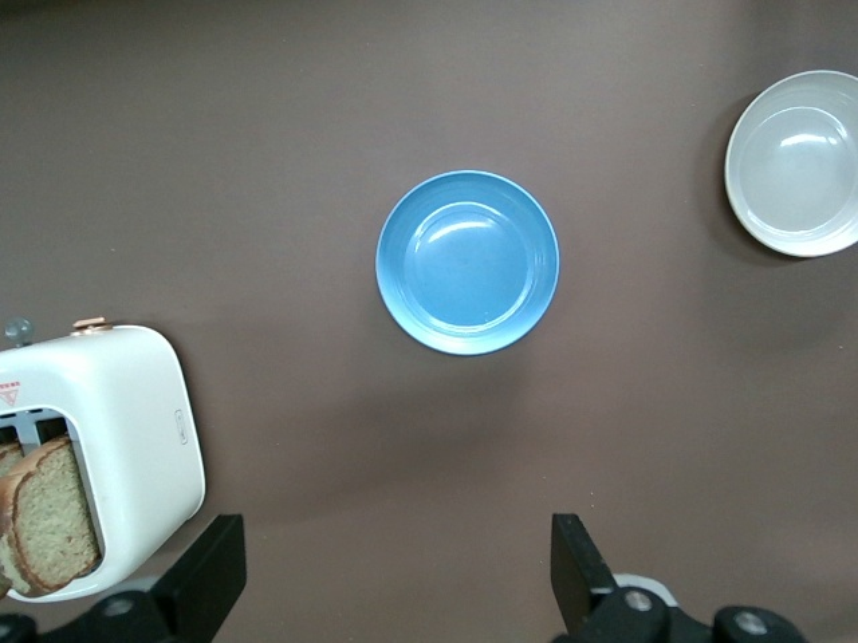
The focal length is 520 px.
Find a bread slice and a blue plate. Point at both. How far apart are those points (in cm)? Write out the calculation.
Bread slice: at (48, 545), depth ≈ 39.8 cm
Blue plate: at (469, 255), depth ≈ 58.2 cm
Difference across the image ≈ 42.0 cm
Depth difference = 58.2 - 39.8 = 18.4 cm
Straight-line distance = sqrt(difference across the image^2 + depth difference^2) = sqrt(42.0^2 + 18.4^2) = 45.9 cm
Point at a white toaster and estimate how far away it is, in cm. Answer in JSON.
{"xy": [105, 382], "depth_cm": 45.0}
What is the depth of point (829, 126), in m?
0.570
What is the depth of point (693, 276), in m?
0.597
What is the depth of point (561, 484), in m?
0.621
